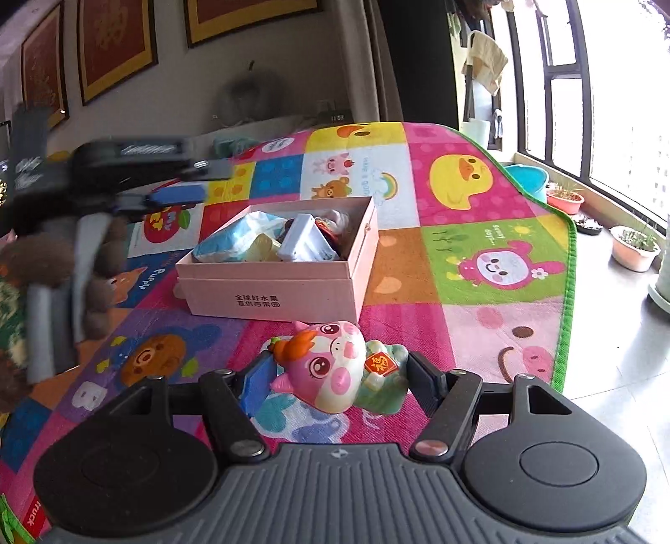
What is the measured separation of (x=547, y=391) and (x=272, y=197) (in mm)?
528

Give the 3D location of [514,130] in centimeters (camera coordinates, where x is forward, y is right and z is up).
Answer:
(296.1, 208.2, 180.5)

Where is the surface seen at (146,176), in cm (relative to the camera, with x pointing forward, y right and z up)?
(17.3, -13.1, 7.2)

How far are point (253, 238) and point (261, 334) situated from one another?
107 millimetres

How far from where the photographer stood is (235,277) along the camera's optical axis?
294mm

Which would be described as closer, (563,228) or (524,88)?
(563,228)

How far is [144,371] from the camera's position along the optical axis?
262 mm

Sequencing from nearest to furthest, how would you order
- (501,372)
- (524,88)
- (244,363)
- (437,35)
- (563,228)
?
(501,372) < (244,363) < (563,228) < (437,35) < (524,88)

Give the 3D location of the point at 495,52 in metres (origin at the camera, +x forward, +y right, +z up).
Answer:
(1.011, 0.721, 1.064)

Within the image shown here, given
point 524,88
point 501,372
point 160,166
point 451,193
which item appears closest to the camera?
point 160,166

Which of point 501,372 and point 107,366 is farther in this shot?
point 107,366

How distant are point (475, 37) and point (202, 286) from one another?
1.517m

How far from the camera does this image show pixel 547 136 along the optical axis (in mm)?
2346

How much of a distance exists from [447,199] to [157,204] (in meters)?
0.426

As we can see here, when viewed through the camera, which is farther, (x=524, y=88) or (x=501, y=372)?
(x=524, y=88)

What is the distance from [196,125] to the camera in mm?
1288

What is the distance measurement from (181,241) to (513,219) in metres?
0.584

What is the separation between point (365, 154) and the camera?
532 mm

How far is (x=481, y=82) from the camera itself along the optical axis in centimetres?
113.3

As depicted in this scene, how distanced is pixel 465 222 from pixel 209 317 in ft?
1.257

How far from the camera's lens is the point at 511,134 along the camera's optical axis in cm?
301.0

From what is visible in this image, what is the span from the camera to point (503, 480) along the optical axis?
43mm

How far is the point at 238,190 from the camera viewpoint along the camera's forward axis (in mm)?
552
